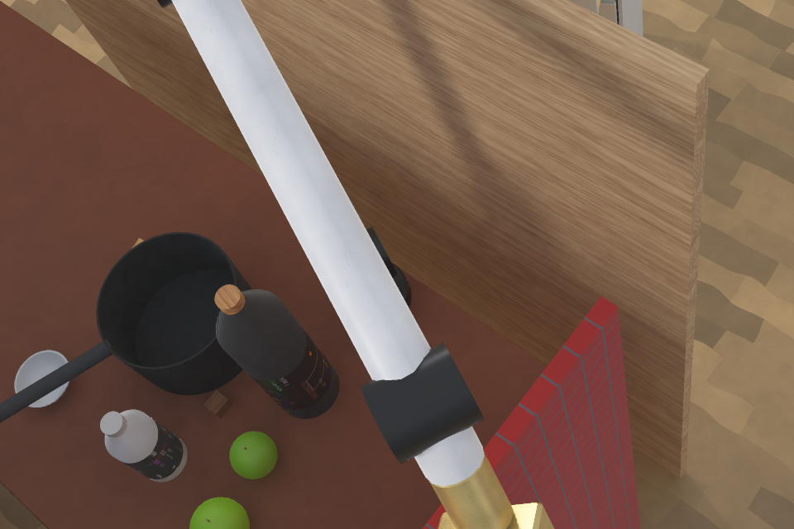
Please compare the bottle at (144, 445) and the spot at (678, 478) and say which is nearer to the camera.

the bottle at (144, 445)

distance from camera to the pot at (157, 319)?

5.2 feet

What is the depth value of the block at (218, 404)?

4.9 feet

Camera-to-spot at (550, 262) range?

5.2 feet

